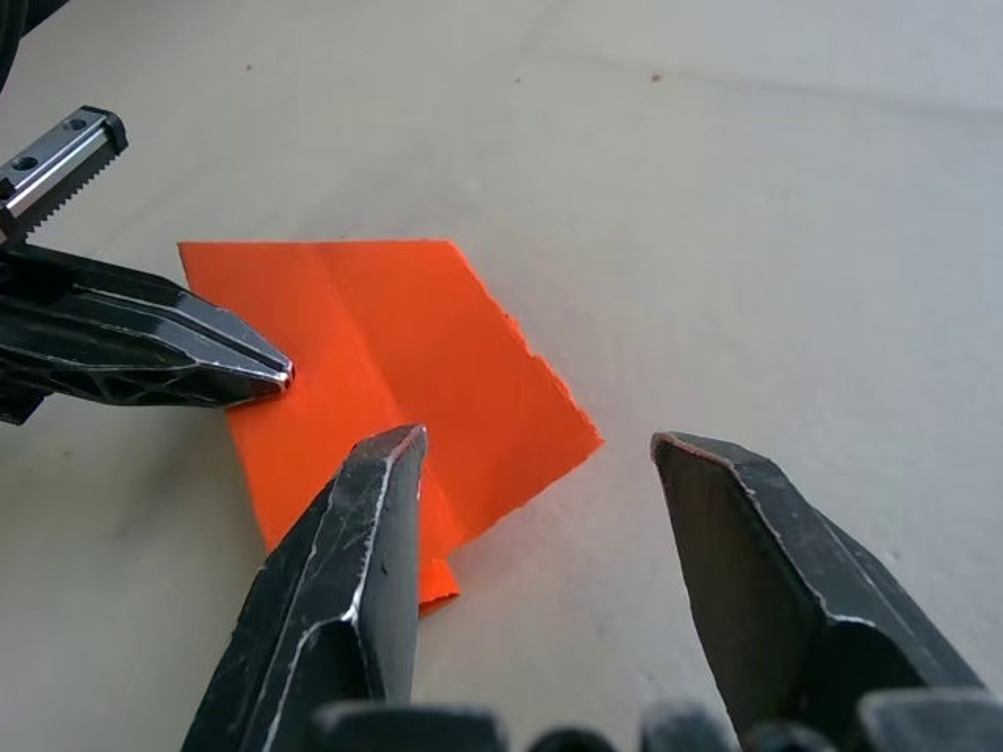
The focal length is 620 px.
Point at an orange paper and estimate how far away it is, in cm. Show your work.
Position in the image: (395, 337)
Edges: (237, 446), (540, 358)
Apparent span = √((540 - 237)² + (446 - 358)²) = 316 px
Actual span ≈ 7.9 cm
Depth = focal length · actual span / apparent span = 620 · 7.9 / 316 = 15.5 cm
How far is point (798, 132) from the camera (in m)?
0.179
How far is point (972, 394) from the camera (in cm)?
12.7
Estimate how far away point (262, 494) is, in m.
0.145
